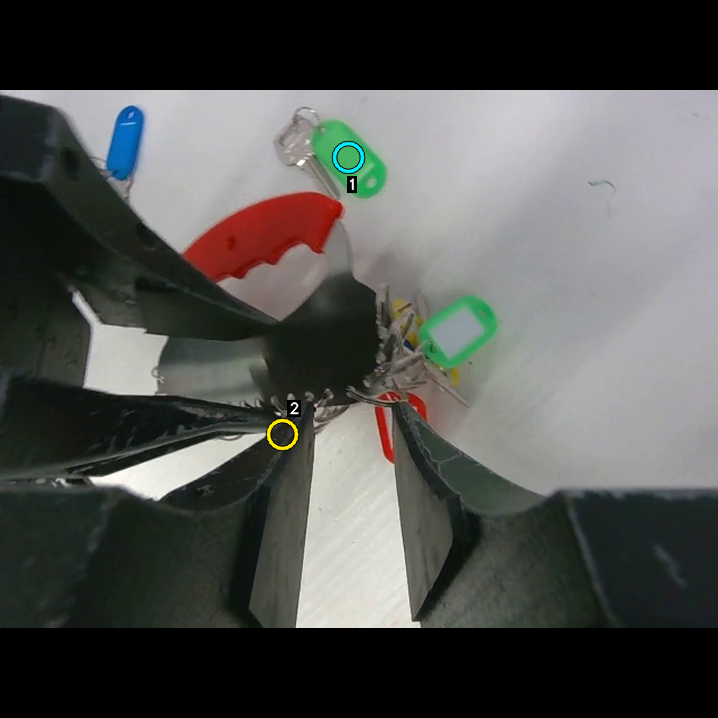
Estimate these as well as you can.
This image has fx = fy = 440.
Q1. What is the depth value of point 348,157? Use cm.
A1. Around 22.0 cm.

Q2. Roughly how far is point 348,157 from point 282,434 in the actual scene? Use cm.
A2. Around 16.5 cm.

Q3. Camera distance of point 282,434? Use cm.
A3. Around 11.0 cm.

